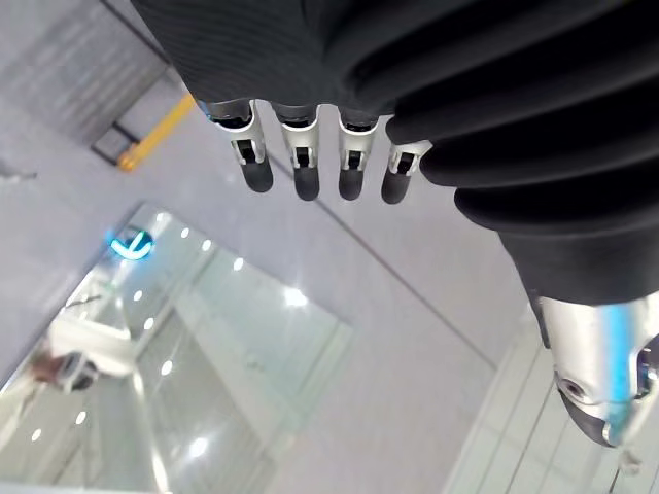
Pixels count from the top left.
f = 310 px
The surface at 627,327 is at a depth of 114 mm.
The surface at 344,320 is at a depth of 776 mm.
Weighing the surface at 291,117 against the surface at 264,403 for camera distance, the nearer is the surface at 291,117.
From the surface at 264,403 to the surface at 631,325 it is 686 mm.
